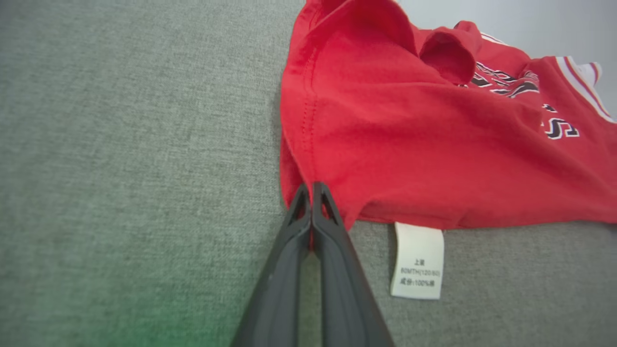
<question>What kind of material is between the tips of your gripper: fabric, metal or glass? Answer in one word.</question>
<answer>Fabric</answer>
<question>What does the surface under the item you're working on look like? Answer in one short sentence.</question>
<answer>It is a flat, grey-green surface with a fabric-like texture.</answer>
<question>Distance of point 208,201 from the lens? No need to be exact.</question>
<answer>Somewhere near 0.09 meters.</answer>
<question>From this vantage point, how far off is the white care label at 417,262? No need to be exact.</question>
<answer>Estimated at 0.10 meters.</answer>
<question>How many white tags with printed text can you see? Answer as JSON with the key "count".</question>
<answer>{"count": 1}</answer>
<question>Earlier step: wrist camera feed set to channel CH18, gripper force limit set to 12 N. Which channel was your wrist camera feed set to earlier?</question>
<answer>Channel CH18</answer>
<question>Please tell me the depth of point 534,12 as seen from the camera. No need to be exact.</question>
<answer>About 0.52 meters.</answer>
